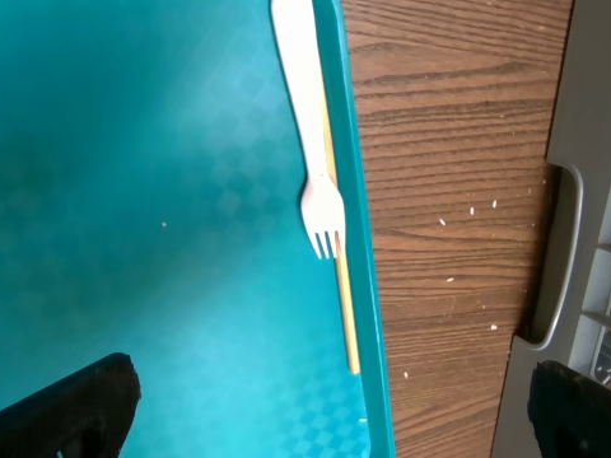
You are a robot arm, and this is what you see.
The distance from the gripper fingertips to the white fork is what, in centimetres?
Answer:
16.1
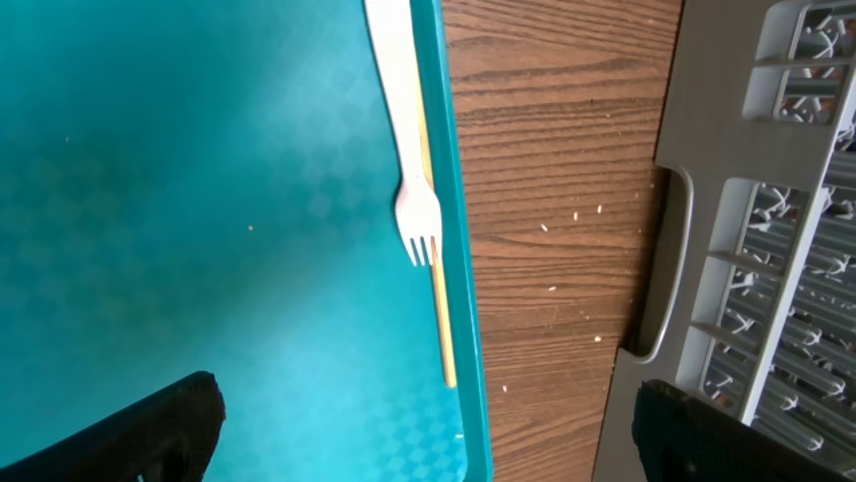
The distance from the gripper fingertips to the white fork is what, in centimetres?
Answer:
17.6
